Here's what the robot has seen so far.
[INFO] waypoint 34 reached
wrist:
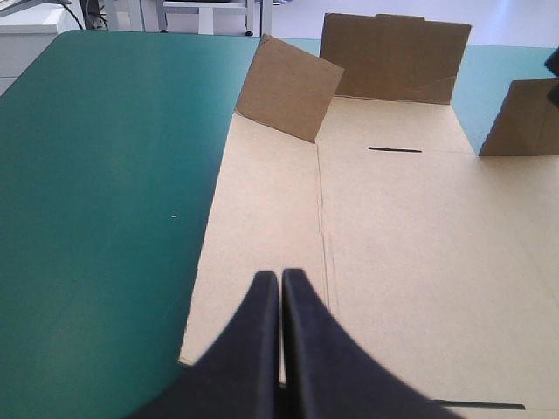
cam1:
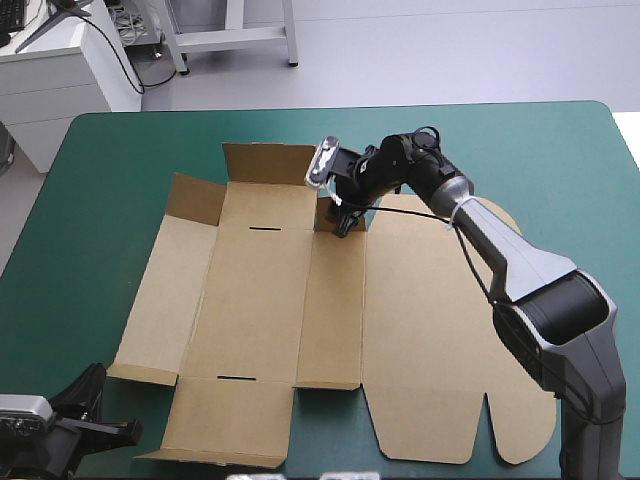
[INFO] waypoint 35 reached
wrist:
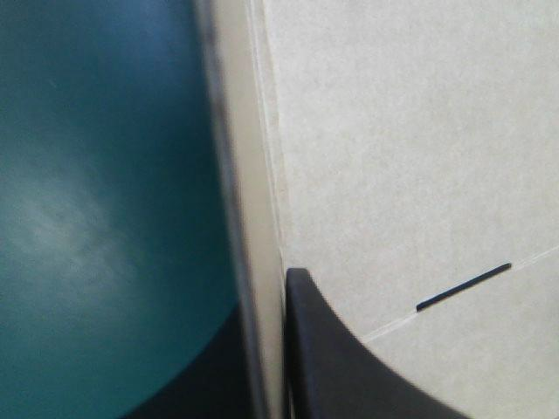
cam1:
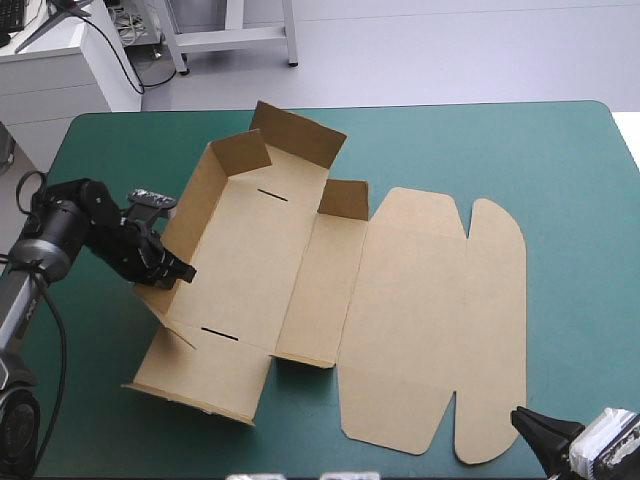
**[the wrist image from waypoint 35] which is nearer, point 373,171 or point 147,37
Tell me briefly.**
Should be point 147,37.

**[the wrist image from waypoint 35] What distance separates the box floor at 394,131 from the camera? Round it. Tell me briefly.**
8 inches or so.

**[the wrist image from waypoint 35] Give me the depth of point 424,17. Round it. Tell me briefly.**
About 8 inches.

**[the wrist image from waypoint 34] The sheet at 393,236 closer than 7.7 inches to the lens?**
nope

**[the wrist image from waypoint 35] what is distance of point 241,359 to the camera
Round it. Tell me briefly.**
About 3 inches from the camera.

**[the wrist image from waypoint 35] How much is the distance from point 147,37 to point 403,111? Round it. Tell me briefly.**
Best guess: 5 inches.

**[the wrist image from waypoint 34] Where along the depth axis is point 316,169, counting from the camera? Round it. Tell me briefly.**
Roughly 18 inches from the viewpoint.

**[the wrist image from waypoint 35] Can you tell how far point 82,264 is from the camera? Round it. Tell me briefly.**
Around 8 inches.

